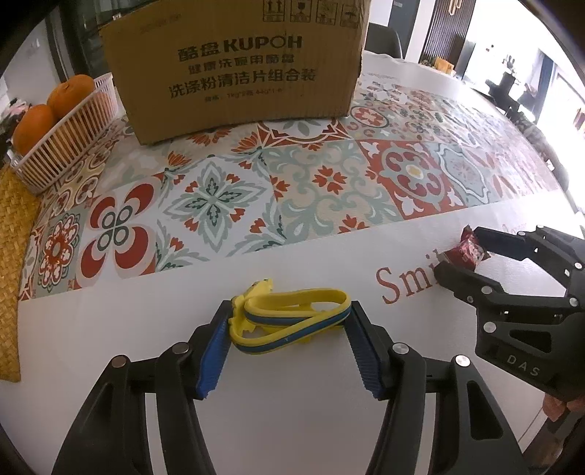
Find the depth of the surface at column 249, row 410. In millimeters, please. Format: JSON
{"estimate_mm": 99}
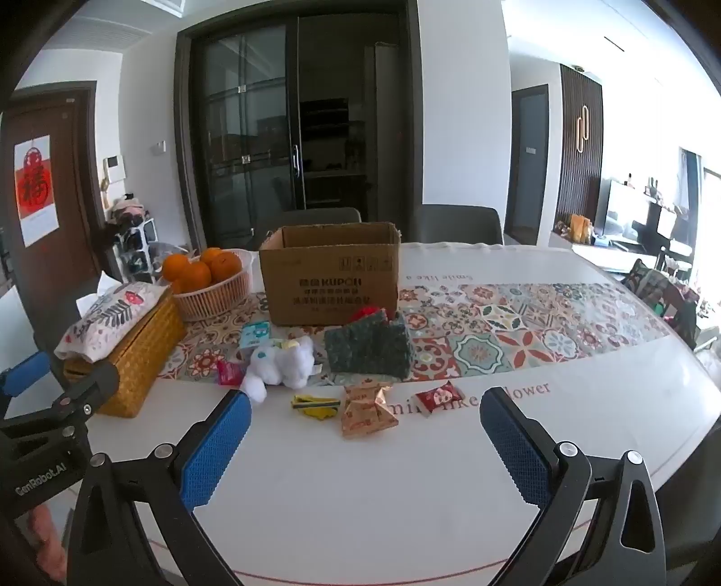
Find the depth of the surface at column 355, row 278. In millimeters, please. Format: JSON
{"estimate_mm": 448}
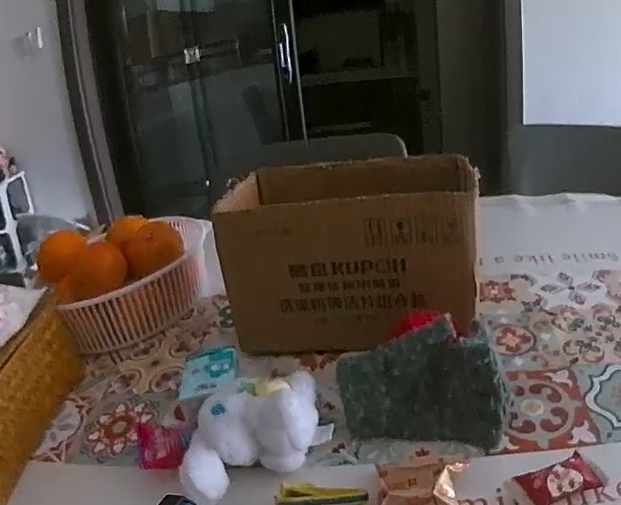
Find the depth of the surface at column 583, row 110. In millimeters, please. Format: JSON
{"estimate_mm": 1491}
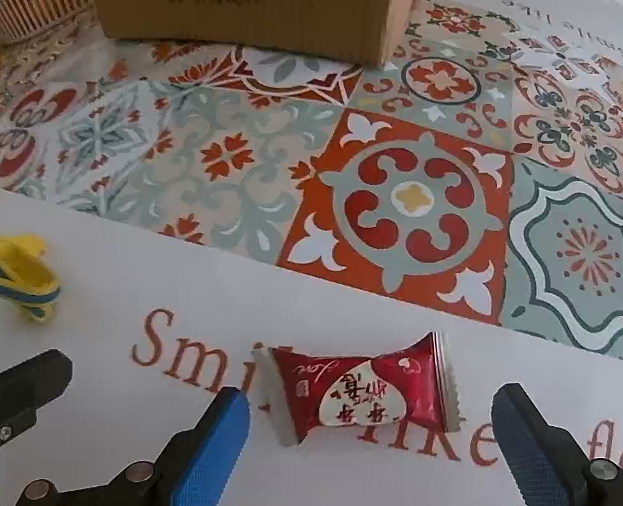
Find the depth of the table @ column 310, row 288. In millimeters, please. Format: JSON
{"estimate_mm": 153}
